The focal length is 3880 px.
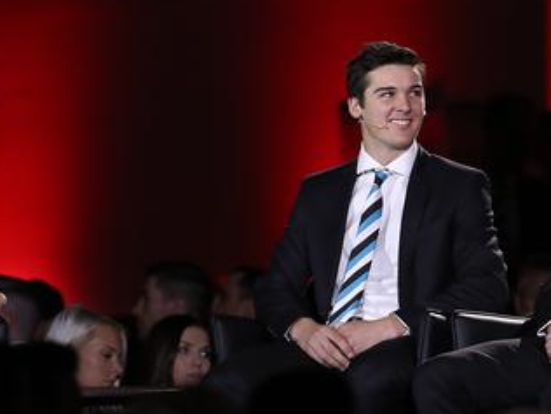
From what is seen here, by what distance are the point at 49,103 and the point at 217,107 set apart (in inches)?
29.8

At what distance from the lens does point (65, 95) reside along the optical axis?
55.0 feet

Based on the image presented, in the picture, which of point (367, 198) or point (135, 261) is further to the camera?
point (135, 261)

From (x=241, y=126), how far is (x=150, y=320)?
1.98 metres

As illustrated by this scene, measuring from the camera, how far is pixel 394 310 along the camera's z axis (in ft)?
35.8

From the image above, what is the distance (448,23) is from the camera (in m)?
17.1

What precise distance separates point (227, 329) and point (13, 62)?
586 centimetres

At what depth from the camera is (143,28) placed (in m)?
16.9

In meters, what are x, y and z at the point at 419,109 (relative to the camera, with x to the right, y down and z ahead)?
(0.41, -0.28, 11.18)

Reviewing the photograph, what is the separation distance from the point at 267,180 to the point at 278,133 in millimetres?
212

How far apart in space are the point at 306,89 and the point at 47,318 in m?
2.84

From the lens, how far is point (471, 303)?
10.7 m

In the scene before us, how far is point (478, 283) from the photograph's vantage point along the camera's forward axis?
10.8 meters

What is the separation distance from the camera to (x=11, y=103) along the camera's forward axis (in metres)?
16.6

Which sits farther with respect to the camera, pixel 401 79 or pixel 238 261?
pixel 238 261

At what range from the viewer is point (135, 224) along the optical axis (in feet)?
55.5

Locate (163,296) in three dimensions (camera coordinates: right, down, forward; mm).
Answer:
(-444, 351, 15308)

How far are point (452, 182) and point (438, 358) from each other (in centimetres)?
127

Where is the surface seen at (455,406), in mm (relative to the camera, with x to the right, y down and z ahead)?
(452, 498, 9731)

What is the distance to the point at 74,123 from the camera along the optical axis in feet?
55.1

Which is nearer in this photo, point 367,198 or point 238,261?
point 367,198
